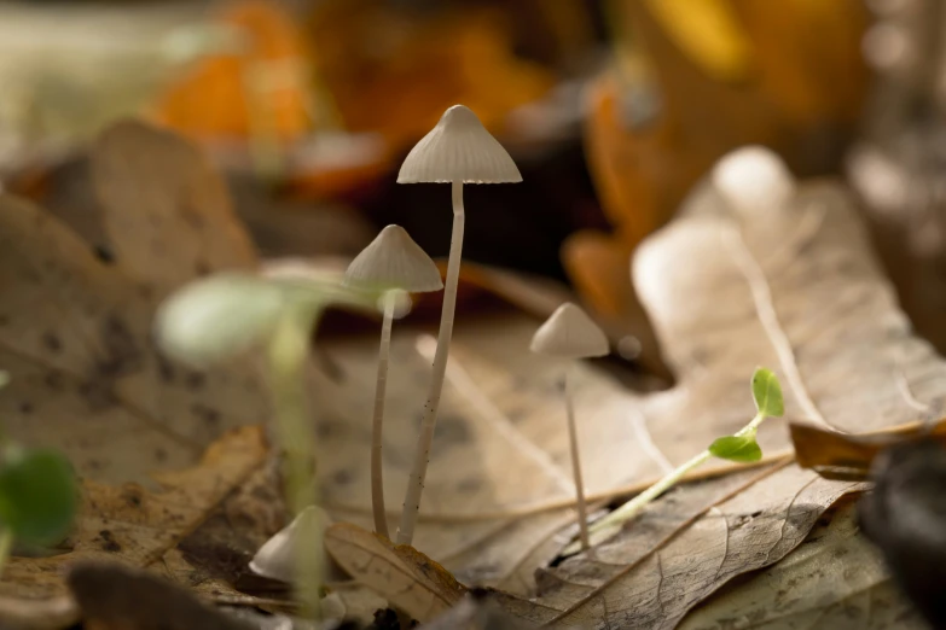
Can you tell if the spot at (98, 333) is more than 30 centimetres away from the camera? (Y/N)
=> N
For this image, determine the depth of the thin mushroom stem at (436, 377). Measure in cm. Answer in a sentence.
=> The camera is separated from the thin mushroom stem at (436, 377) by 15.7 centimetres.
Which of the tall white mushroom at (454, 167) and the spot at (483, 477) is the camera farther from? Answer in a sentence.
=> In terms of distance to the camera, between the tall white mushroom at (454, 167) and the spot at (483, 477) the larger belongs to the spot at (483, 477).
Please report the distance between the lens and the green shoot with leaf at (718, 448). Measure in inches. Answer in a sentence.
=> Looking through the camera, the green shoot with leaf at (718, 448) is about 6.1 inches away.
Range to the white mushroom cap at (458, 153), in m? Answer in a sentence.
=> Along the camera's viewing axis, the white mushroom cap at (458, 153) is 0.153 metres out.
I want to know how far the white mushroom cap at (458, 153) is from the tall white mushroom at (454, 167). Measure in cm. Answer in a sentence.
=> Between the white mushroom cap at (458, 153) and the tall white mushroom at (454, 167), the distance is 0.2 centimetres.
